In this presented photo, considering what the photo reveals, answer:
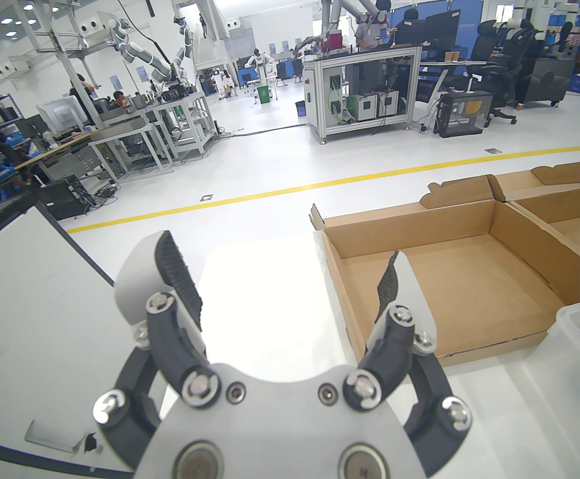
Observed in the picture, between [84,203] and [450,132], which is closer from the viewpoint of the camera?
[450,132]

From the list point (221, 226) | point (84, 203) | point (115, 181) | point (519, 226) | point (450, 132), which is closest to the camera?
point (519, 226)

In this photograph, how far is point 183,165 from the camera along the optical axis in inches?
126.09

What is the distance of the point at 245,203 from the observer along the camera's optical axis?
2026 millimetres

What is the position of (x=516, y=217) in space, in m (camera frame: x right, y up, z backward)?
(0.380, 0.041, -0.325)

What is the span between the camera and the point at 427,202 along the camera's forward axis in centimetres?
58.0

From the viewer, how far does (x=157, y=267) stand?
0.09 metres

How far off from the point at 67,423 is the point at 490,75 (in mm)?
4588

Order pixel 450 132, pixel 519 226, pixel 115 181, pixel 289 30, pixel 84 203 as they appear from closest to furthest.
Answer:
pixel 519 226 < pixel 450 132 < pixel 84 203 < pixel 115 181 < pixel 289 30

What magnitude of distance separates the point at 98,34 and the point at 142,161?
177.2cm

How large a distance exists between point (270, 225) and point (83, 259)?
131.4cm

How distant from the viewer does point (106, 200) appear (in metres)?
2.78

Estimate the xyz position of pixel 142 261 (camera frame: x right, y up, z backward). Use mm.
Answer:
(-58, -8, -89)

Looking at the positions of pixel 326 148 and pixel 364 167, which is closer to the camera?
pixel 364 167

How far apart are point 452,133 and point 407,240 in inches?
116.19

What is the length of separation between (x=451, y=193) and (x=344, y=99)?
9.927 ft

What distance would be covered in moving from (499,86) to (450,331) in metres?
3.96

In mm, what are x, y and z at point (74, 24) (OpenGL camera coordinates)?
(-2928, 3053, -2568)

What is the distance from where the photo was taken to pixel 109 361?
1.558 feet

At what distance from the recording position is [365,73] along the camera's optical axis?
2704mm

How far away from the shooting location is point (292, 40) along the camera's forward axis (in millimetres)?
4813

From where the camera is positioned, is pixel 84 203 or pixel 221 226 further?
pixel 84 203

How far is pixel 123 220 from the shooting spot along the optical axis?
225.1cm
